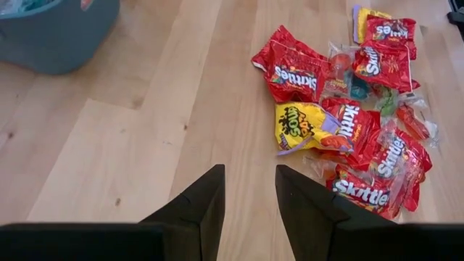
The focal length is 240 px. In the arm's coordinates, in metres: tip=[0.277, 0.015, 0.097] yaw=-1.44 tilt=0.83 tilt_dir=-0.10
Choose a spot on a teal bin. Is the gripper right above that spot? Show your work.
Teal bin: at (52, 35)
Spot straight below the gripper: (217, 207)
Offset right in the picture ≈ -0.134 m
Offset up in the picture ≈ 0.105 m
Picture right, in the arm's axes = (cos(yaw), sin(yaw)) = (cos(-1.44), sin(-1.44)) = (0.130, -0.991)
Picture up, in the arm's axes = (-sin(yaw), cos(yaw)) = (0.991, 0.130)
Move = offset right × picture right + offset up × picture up = -0.134 × (0.130, -0.991) + 0.105 × (0.991, 0.130) = (0.087, 0.146) m
Goal = tip + move = (0.277, 0.015) + (0.087, 0.146) = (0.364, 0.161) m
Length of the move = √(0.087² + 0.146²) = 0.170 m
Lined up (within 0.02 m)? 0.170 ≥ 0.02, so no
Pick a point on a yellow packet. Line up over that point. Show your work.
Yellow packet: at (307, 125)
Spot straight below the gripper: (217, 207)
Offset right in the picture ≈ 0.079 m
Offset up in the picture ≈ 0.073 m
Picture right, in the arm's axes = (cos(yaw), sin(yaw)) = (cos(-1.44), sin(-1.44)) = (0.130, -0.991)
Picture up, in the arm's axes = (-sin(yaw), cos(yaw)) = (0.991, 0.130)
Move = offset right × picture right + offset up × picture up = 0.079 × (0.130, -0.991) + 0.073 × (0.991, 0.130) = (0.083, -0.069) m
Goal = tip + move = (0.277, 0.015) + (0.083, -0.069) = (0.360, -0.054) m
Length of the move = √(0.083² + (-0.069)²) = 0.108 m
Already lined up (within 0.02 m)? 0.108 ≥ 0.02, so no
